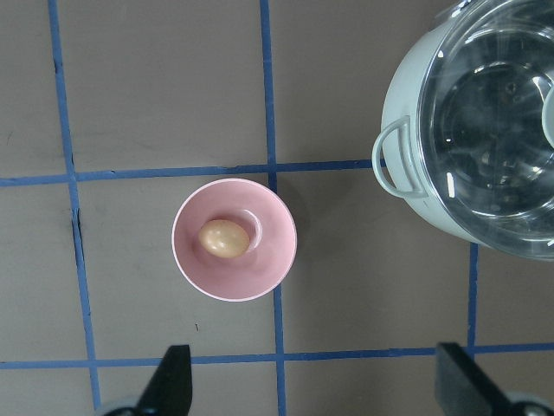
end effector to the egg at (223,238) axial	29 cm
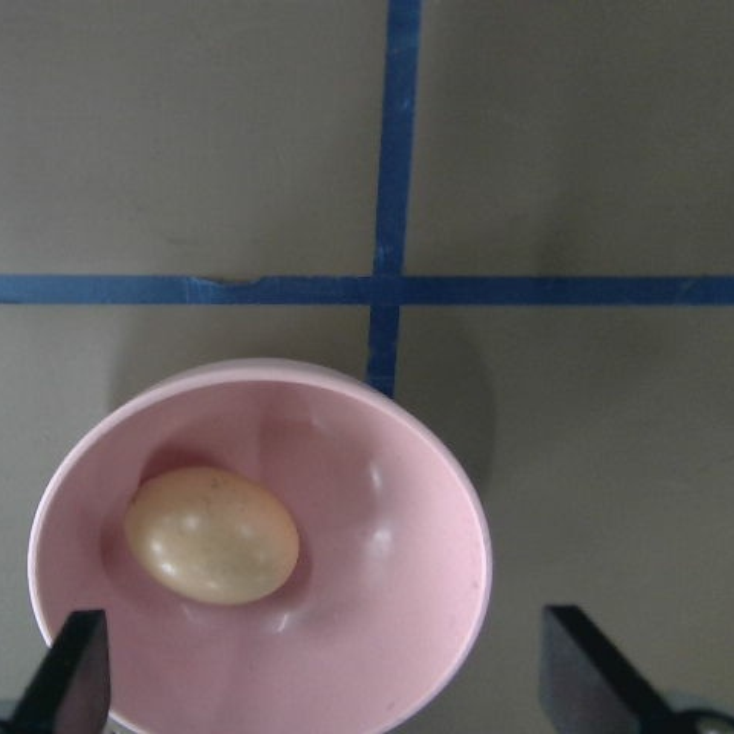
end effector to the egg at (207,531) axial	6 cm
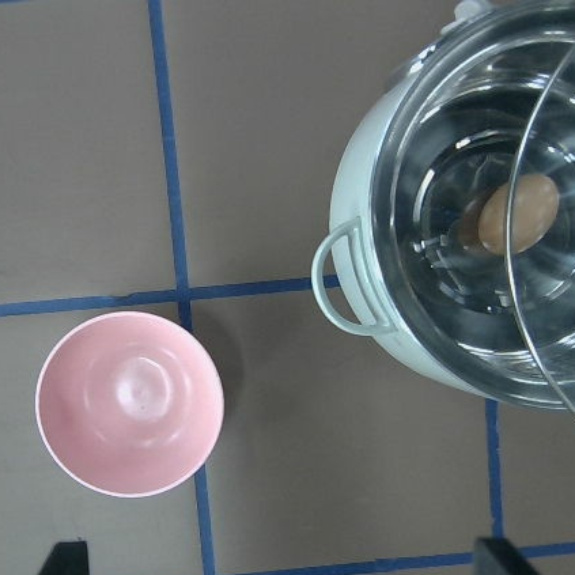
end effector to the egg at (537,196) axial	27 cm
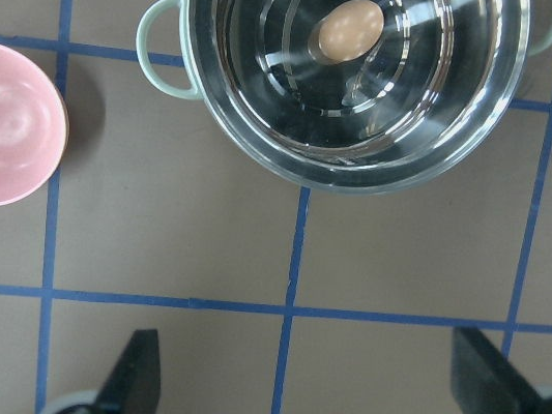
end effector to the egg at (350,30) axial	23 cm
